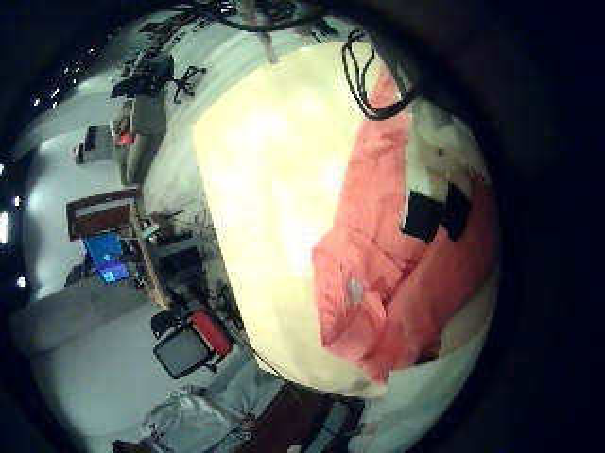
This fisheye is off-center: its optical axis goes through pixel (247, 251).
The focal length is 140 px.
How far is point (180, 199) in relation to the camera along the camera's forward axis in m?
1.889

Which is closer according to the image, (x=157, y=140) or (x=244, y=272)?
(x=244, y=272)

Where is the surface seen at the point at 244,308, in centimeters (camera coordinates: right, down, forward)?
(-0.7, 14.9, 35.0)

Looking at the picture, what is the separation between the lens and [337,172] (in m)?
0.143

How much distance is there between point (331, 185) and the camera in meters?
0.154

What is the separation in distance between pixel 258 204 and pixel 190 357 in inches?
65.60

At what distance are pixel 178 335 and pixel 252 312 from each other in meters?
1.442

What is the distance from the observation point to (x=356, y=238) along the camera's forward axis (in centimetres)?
11.8

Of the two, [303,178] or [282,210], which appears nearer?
[303,178]

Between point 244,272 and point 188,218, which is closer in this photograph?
point 244,272

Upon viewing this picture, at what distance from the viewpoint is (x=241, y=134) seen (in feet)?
0.681

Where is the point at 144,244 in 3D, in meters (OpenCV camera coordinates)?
(-0.662, -0.044, 0.788)

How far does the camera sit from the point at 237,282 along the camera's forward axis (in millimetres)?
336

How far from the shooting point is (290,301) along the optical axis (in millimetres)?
250

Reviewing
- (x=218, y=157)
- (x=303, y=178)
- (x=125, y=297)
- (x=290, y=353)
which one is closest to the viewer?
(x=303, y=178)

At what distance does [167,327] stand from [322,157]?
184.9cm

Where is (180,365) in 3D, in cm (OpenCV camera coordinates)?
(-68.9, 118.2, 111.3)

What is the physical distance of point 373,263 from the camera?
0.104 m

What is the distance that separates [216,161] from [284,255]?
237mm

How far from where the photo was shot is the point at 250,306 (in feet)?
1.088

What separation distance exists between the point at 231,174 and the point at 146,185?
3.941 metres

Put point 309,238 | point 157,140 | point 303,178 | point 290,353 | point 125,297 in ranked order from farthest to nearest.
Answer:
point 157,140 > point 125,297 > point 290,353 > point 309,238 > point 303,178

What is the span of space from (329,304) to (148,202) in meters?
4.150
